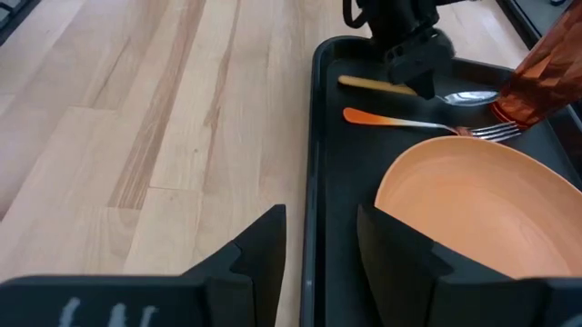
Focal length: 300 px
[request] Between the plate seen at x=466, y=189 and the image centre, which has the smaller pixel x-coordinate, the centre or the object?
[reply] the centre
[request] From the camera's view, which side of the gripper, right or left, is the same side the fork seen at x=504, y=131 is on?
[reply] right
